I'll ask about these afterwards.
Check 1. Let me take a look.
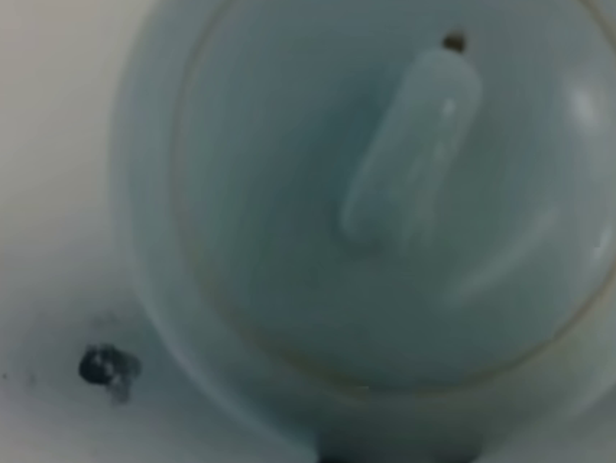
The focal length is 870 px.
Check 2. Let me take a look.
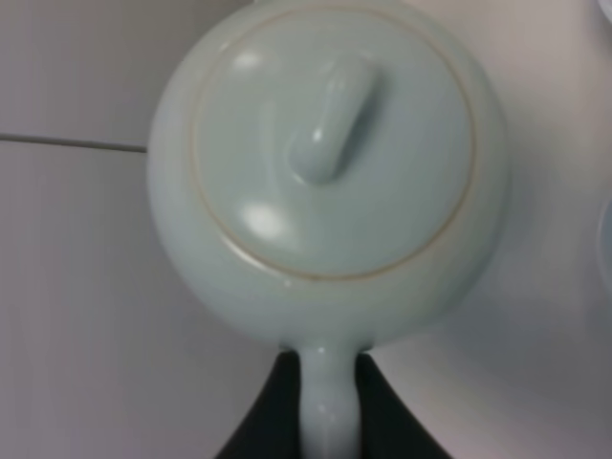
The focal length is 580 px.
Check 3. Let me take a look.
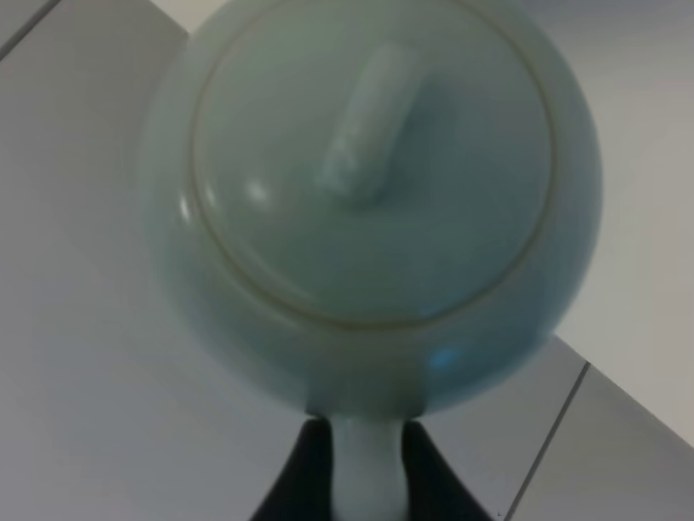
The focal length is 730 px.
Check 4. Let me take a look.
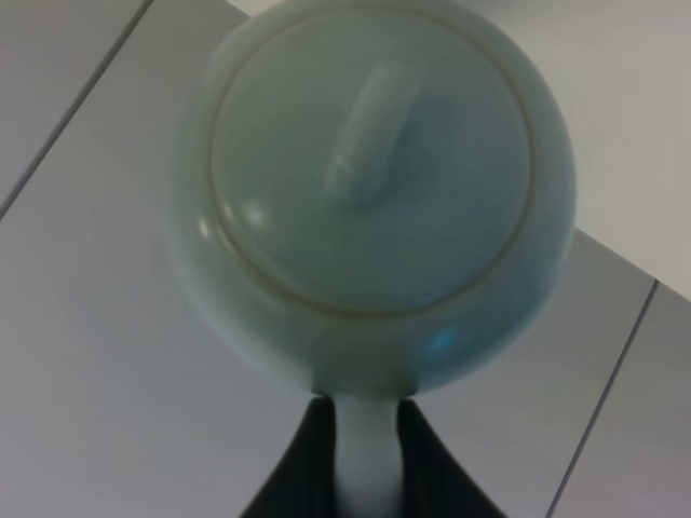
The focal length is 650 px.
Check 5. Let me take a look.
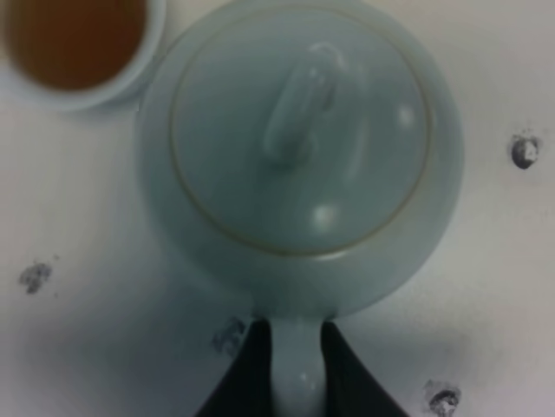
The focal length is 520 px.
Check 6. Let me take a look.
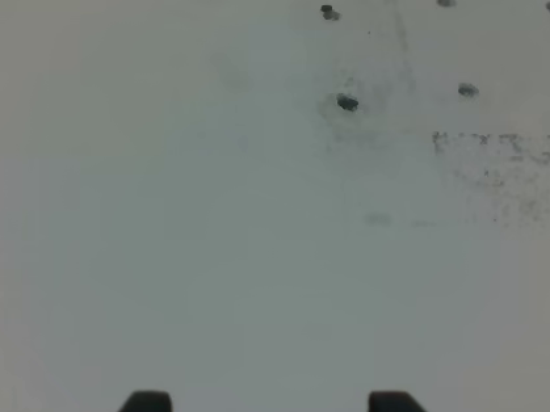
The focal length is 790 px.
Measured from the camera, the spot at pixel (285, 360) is thirty-four centimetres away.
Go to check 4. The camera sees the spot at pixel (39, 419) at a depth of thirty-seven centimetres.
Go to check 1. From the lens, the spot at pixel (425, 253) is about fifteen centimetres away.
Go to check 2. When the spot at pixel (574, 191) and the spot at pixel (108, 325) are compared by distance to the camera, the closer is the spot at pixel (574, 191).
